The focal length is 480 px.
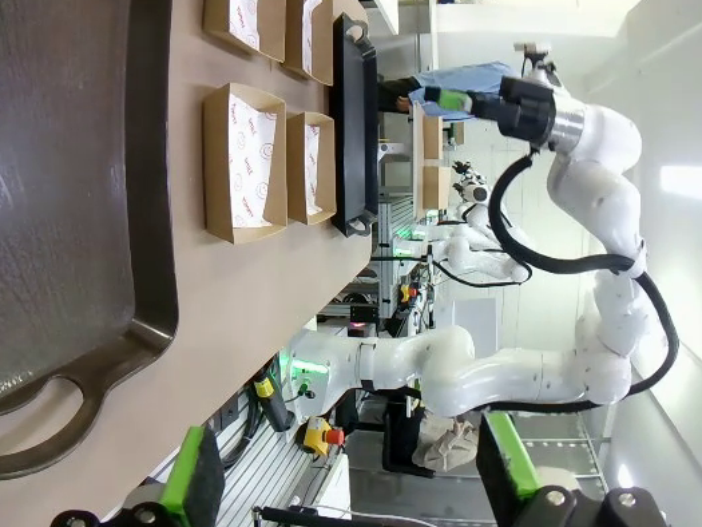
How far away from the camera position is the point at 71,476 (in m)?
0.25

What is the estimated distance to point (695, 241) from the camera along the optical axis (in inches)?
105.96

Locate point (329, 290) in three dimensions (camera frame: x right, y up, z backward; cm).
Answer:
(-3.7, -4.8, -84.3)

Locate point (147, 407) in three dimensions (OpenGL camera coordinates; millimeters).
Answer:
(-157, -110, -341)

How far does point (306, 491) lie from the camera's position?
1118mm

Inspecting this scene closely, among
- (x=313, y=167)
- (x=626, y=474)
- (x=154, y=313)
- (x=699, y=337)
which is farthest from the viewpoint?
(x=626, y=474)

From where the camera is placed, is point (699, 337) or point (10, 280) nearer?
point (10, 280)

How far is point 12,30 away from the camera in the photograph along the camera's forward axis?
0.20m

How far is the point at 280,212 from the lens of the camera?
0.55m

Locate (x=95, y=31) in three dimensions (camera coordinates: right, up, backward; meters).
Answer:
(-0.169, 0.153, -0.263)

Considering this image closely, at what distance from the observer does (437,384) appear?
0.94 m

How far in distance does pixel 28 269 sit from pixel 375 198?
85.8cm

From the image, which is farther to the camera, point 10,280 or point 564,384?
point 564,384

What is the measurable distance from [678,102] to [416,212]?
2.26 meters

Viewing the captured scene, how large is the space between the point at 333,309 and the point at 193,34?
2327 millimetres

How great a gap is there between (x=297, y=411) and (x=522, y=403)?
1.533ft

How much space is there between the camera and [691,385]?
2575 millimetres

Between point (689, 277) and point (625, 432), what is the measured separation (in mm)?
1596

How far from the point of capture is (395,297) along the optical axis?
267.3 centimetres

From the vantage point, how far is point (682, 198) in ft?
9.46

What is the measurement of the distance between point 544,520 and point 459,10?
4.80 metres

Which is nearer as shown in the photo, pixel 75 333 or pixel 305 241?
pixel 75 333

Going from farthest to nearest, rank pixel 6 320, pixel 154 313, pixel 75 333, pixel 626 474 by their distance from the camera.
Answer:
1. pixel 626 474
2. pixel 154 313
3. pixel 75 333
4. pixel 6 320
